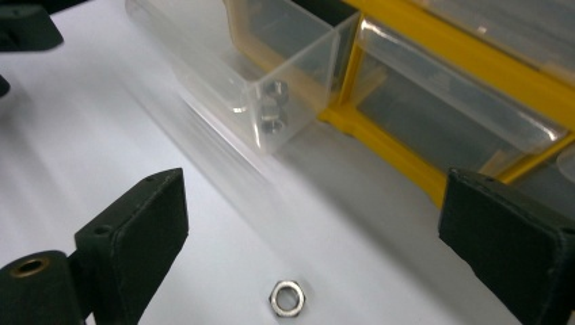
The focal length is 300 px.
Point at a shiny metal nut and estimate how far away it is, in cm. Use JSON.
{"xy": [284, 285], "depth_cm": 18.7}
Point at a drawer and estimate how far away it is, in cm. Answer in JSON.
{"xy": [464, 126], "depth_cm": 17.7}
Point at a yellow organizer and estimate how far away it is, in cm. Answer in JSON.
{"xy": [453, 102], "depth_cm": 15.4}
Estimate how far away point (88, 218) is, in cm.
21.5
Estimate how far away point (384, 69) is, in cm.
19.4
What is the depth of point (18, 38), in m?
0.15
